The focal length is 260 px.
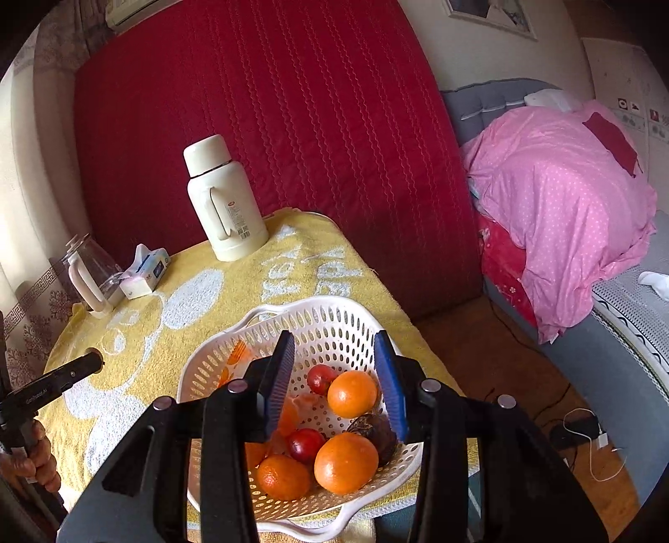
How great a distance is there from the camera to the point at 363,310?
7.65 inches

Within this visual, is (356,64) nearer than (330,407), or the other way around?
(330,407)

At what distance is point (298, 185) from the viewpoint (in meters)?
0.953

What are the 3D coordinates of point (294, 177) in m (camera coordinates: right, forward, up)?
(-0.143, 0.942, 0.375)

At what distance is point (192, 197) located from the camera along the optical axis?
1.421 feet

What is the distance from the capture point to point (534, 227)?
27.90 inches

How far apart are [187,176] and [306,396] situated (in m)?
1.013

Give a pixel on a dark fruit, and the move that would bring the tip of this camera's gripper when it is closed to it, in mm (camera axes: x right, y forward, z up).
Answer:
[376, 430], offset (30, 24, -73)

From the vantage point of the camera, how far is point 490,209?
3.261 ft

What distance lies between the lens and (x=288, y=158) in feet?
3.013

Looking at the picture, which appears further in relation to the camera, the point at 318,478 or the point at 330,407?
the point at 330,407

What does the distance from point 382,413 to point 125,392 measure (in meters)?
0.355

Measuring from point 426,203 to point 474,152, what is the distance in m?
0.471

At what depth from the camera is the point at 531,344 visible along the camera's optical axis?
0.826m

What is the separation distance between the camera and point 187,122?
0.806m

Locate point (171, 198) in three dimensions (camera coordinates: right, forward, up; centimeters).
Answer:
(-67.5, 90.2, 31.9)

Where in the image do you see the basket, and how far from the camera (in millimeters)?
(326, 322), 225 millimeters

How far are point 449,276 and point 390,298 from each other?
3.076 ft

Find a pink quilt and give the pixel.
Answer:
(560, 209)

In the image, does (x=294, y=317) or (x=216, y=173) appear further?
(x=216, y=173)
